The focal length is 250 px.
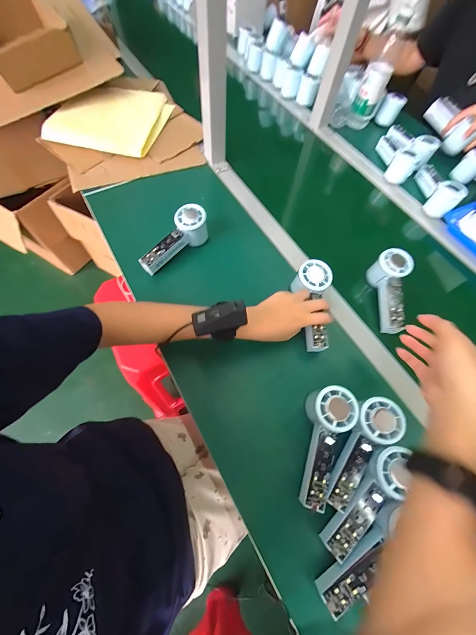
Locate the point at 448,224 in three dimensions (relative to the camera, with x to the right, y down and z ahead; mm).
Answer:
(479, -211, 567)

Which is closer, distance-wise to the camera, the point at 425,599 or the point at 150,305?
the point at 425,599

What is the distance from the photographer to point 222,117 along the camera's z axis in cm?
53.7

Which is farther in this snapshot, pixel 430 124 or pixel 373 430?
pixel 430 124

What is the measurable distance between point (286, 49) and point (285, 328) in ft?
2.99

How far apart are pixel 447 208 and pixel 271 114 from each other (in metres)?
0.63

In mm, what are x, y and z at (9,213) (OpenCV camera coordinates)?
(-813, -369, 890)

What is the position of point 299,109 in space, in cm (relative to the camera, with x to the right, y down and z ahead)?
(18.5, -61.9, 74.6)

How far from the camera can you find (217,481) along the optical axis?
0.47m

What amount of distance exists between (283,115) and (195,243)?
662 mm

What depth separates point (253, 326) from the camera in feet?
1.20

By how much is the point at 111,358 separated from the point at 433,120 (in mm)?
1322

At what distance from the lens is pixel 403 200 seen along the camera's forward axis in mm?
620

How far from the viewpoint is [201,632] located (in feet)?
2.23

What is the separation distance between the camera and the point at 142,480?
411 millimetres

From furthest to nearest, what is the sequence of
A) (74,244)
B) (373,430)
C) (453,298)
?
(74,244)
(453,298)
(373,430)

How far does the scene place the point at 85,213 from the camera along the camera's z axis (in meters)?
0.96

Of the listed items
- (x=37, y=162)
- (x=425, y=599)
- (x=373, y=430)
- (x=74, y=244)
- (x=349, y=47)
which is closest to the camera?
(x=425, y=599)

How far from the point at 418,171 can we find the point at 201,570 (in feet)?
3.12

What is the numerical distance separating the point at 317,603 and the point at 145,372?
1.621ft

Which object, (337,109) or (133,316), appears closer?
(133,316)

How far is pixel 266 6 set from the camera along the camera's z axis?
36.34 inches

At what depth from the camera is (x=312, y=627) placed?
0.899ft
